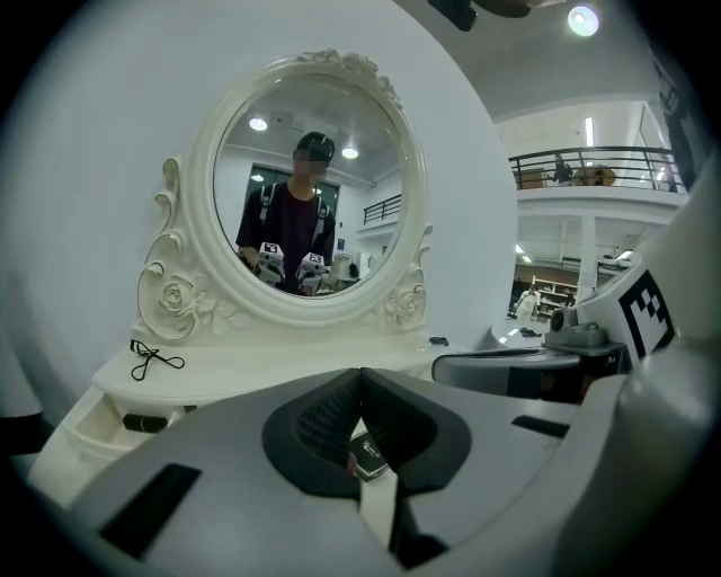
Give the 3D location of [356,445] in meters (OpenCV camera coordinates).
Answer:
(-0.003, 0.230, 0.194)

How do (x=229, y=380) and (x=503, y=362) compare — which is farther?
(x=229, y=380)

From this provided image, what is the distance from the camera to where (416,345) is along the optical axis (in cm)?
41.5

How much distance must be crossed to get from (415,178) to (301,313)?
0.46 m

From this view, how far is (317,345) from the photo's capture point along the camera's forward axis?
353 millimetres

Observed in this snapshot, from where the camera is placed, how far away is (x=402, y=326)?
46.9cm

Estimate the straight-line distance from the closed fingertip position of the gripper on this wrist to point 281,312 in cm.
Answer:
23.7

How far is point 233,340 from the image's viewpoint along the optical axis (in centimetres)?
26.9

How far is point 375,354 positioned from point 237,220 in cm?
38.4

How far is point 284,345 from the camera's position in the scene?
320 millimetres

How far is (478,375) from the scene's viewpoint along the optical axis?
9.3 centimetres

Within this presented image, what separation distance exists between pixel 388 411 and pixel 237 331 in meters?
0.31

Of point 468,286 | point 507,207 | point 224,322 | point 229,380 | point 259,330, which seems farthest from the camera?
point 507,207

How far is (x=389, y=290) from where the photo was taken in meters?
0.41

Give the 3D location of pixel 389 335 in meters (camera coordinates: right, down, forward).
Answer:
(0.084, 0.135, 0.456)

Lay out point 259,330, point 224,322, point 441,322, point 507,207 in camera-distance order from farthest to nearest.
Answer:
point 507,207, point 441,322, point 259,330, point 224,322

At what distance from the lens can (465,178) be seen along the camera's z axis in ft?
1.85

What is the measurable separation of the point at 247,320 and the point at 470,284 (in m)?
0.81

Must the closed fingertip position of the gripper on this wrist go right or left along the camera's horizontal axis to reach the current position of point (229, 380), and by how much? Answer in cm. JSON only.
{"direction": "left", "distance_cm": 19.0}

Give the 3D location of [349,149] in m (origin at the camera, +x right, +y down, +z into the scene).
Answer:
(-0.022, -0.339, 0.356)

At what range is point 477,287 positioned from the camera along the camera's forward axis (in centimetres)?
72.7

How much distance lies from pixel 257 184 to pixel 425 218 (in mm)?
427

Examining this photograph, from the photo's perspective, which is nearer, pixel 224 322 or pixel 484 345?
pixel 224 322

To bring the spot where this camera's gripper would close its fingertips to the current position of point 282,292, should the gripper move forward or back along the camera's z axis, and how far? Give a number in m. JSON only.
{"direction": "forward", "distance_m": 0.204}

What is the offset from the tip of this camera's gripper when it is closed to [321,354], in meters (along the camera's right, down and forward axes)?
(-0.083, 0.085, 0.219)

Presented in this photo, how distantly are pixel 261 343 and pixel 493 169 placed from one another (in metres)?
1.37

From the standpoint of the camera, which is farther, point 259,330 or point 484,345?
point 484,345
